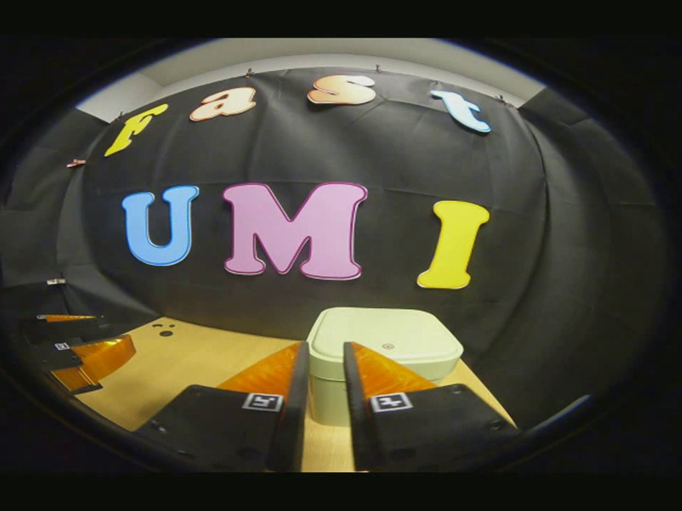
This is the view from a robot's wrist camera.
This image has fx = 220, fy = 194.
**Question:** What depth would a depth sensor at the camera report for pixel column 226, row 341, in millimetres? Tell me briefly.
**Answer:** Roughly 636 mm.

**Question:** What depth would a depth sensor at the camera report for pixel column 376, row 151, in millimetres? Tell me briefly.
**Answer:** Roughly 462 mm.

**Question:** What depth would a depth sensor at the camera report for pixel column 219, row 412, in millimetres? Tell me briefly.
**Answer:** Roughly 44 mm.

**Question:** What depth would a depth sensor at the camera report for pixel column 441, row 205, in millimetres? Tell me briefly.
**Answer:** Roughly 493 mm.

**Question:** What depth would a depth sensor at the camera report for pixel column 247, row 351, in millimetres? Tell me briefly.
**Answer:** Roughly 593 mm.

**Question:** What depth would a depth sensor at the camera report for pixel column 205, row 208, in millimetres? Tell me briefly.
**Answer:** Roughly 500 mm.

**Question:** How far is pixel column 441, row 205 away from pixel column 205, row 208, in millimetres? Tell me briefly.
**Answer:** It's about 634 mm.

